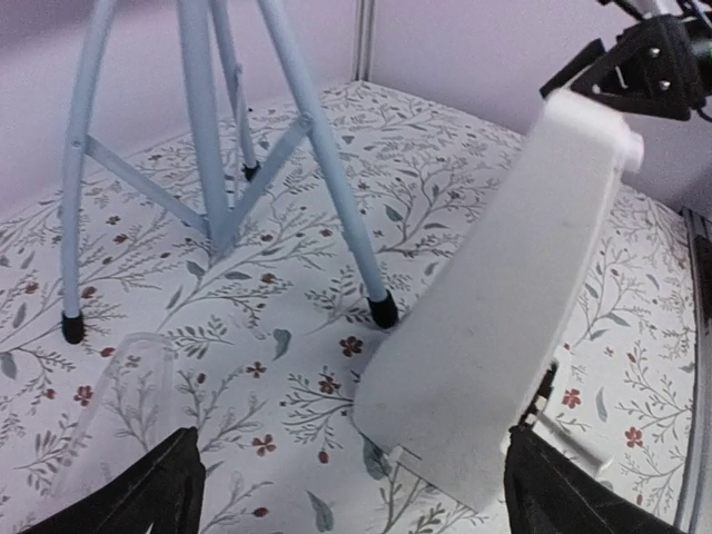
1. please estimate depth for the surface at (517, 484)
About 8.2cm.
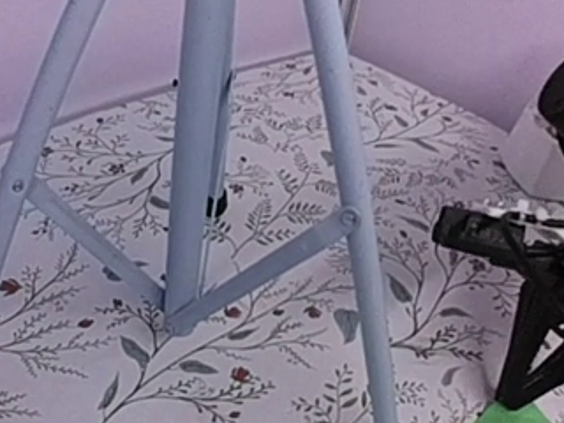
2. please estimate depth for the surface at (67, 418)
About 30.4cm.
